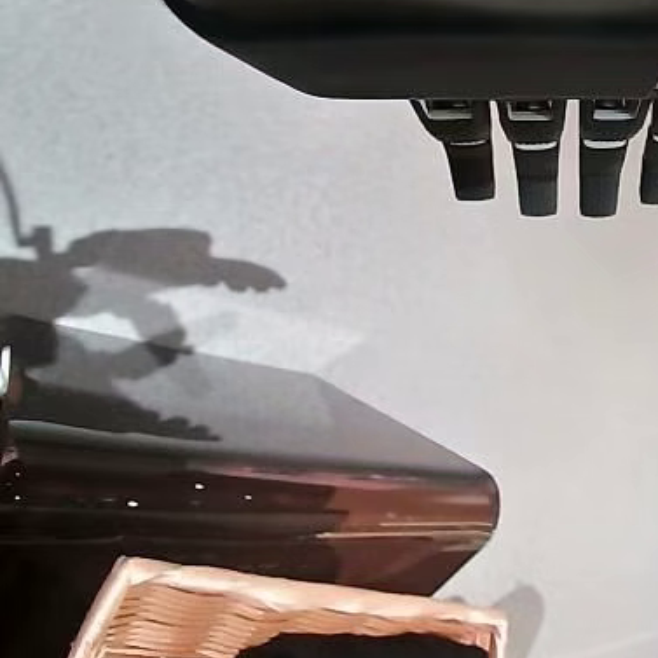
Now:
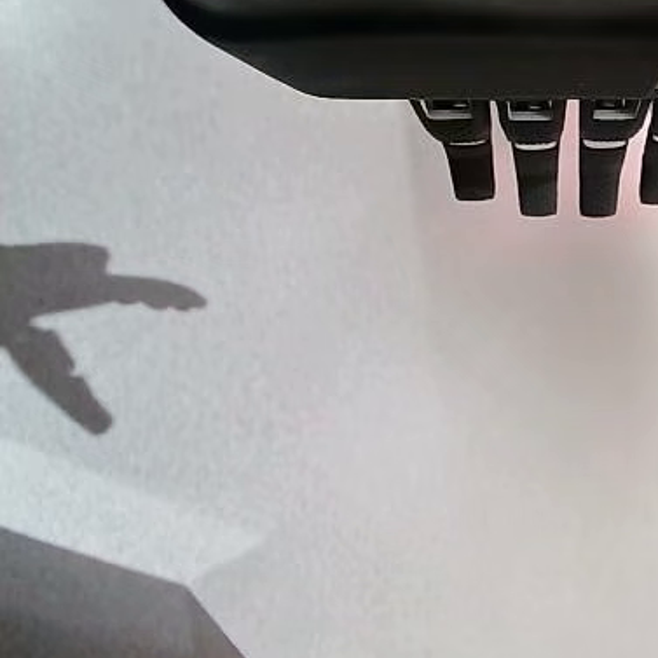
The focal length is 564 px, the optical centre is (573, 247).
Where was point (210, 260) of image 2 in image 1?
[240, 97]
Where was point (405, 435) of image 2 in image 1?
[474, 243]
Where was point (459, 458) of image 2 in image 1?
[531, 260]
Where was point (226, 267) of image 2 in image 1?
[257, 103]
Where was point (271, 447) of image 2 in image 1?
[352, 261]
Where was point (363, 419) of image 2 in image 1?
[430, 232]
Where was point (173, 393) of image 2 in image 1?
[248, 220]
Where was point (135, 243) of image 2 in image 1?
[165, 87]
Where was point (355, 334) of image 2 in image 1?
[399, 154]
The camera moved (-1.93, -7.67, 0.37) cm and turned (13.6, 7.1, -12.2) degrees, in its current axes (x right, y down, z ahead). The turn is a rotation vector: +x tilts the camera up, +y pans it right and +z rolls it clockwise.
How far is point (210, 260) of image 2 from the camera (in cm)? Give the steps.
Match in image 1: (240, 97)
Lens distortion: small
Corrected for the turn = (240, 97) rotated by (-13.6, -7.1, 12.2) degrees = (186, 151)
Shift in y = 151 − 260 = -109 px
Pixels from centre = 151 − 247 = -96 px
Depth = (focal length × move down − pixels from centre × move ahead) ÷ shift = (564 × (-7.67) − (-96) × 0.37) ÷ (-109) = (-4325.88 − (-35.52)) ÷ (-109) = -4290.36 ÷ (-109) = 39.4 cm
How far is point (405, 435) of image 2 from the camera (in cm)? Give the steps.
Match in image 1: (474, 243)
Lens distortion: small
Corrected for the turn = (474, 243) rotated by (-13.6, -7.1, 12.2) degrees = (386, 350)
Shift in y = 350 − 435 = -85 px
Pixels from centre = 350 − 247 = 103 px
Depth = (focal length × move down − pixels from centre × move ahead) ÷ shift = (564 × (-7.67) − 103 × 0.37) ÷ (-85) = (-4325.88 − 38.11) ÷ (-85) = -4363.99 ÷ (-85) = 51.3 cm
